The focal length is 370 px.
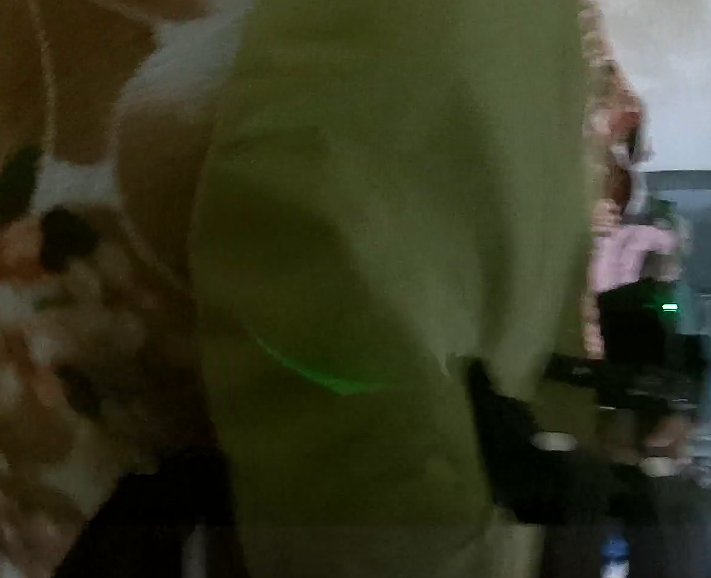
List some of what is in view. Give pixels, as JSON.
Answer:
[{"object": "green garment", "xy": [392, 186]}, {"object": "floral blanket", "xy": [37, 246]}]

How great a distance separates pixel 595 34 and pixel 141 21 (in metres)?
0.749

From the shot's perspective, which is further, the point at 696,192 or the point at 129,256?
the point at 696,192

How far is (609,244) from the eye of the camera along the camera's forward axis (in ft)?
2.414

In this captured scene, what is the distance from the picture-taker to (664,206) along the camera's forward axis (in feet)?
2.940

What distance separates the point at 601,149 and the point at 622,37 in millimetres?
267

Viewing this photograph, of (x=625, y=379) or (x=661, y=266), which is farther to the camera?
(x=661, y=266)

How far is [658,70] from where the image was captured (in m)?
0.497

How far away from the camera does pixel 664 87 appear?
1.743 ft

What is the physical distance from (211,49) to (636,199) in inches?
41.36

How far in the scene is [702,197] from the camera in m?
0.773

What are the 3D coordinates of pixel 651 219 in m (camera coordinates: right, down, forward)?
(0.844, -0.202, 0.805)

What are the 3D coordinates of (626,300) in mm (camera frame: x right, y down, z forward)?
(221, 11, 246)

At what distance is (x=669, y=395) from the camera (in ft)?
0.637

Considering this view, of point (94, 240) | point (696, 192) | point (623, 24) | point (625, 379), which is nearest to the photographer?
point (94, 240)

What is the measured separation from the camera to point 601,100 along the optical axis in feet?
1.847

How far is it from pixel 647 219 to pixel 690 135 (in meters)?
0.294

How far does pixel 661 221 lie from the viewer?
2.713 ft
